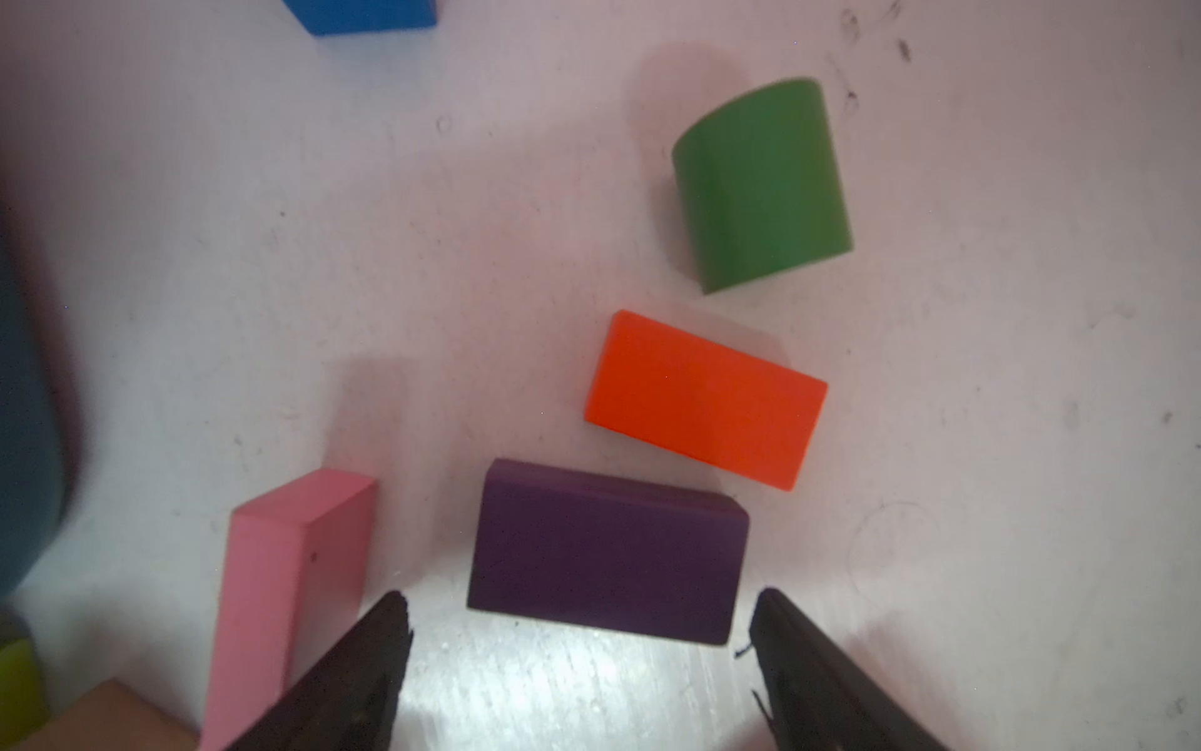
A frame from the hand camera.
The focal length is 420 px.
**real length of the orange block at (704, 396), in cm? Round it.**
5 cm.

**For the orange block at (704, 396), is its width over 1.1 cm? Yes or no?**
Yes.

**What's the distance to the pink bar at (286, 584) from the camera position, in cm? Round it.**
8 cm.

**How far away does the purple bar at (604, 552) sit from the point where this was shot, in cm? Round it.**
10 cm.

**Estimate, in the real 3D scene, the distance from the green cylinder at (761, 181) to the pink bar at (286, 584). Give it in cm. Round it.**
11 cm.

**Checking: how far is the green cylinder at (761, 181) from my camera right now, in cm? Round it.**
8 cm.

